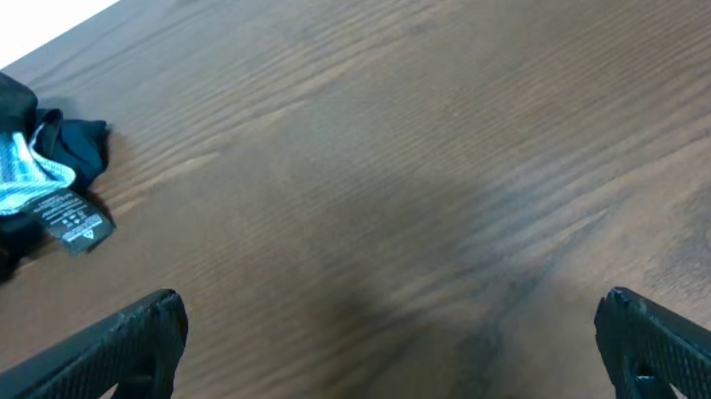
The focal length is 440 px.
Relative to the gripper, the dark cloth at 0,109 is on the left.
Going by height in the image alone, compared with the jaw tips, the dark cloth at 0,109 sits higher.
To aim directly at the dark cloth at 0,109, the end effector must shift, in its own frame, down.
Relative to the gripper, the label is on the left.
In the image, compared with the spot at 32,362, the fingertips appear higher.
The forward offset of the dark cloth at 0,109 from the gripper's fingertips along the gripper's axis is 23.0 centimetres.
